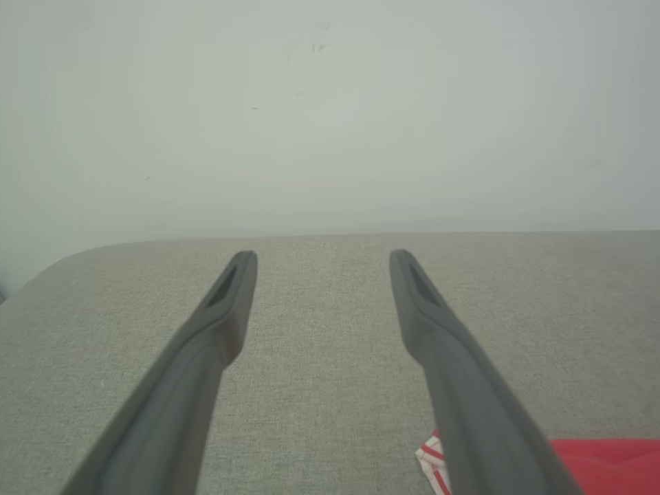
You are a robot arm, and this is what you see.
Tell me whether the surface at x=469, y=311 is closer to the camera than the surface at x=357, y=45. yes
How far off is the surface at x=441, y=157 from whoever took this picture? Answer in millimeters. 615mm
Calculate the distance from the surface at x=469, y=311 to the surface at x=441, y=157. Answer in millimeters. 367mm
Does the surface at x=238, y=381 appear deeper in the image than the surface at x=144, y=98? no
